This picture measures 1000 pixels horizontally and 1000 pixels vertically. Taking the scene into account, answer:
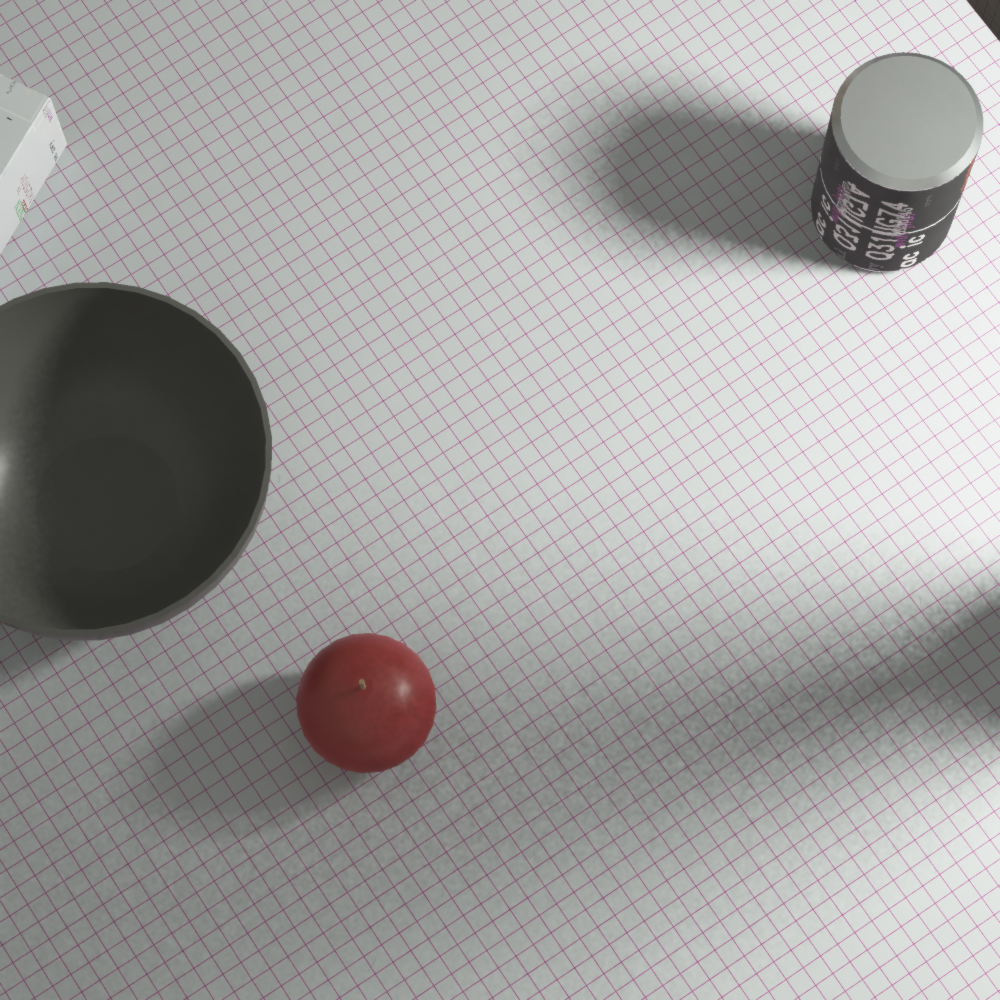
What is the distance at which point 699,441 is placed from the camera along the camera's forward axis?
1422mm

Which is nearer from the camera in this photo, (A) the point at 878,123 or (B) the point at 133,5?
(A) the point at 878,123

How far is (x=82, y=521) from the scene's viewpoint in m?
1.407

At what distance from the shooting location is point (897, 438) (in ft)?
4.665

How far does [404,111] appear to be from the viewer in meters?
1.481

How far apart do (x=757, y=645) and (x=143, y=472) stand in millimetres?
321

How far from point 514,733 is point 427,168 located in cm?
30.8

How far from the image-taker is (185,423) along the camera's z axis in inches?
55.65

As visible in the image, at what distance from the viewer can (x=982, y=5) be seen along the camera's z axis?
6.582 feet

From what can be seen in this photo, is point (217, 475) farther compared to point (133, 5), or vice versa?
point (133, 5)

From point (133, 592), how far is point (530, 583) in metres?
0.198

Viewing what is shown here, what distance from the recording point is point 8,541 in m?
1.398

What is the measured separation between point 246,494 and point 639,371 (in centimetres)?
21.4

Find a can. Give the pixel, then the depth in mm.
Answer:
[895,161], 1349 mm

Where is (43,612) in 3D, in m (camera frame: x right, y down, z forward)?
(-0.223, 0.055, 1.368)

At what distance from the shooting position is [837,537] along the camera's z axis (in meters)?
1.406

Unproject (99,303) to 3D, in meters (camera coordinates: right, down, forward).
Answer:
(-0.198, -0.097, 1.381)
